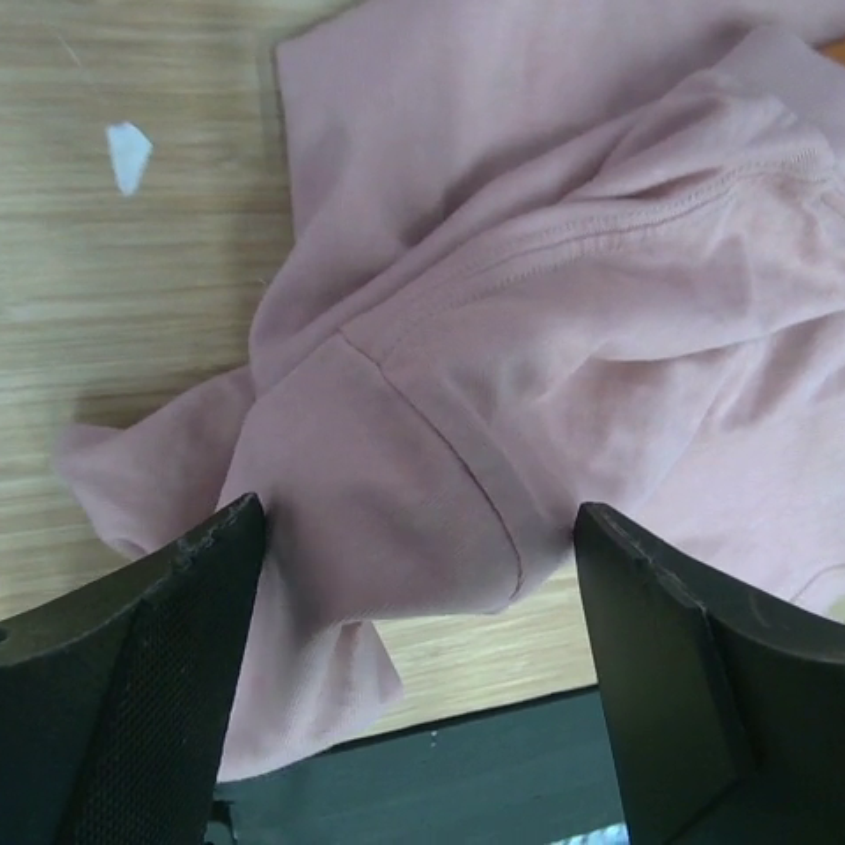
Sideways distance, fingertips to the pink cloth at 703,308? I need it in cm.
right: 7.1

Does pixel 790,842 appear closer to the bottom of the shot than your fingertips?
yes

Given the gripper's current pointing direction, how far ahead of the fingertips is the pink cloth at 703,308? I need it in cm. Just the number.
5.3

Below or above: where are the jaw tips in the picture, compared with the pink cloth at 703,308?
below

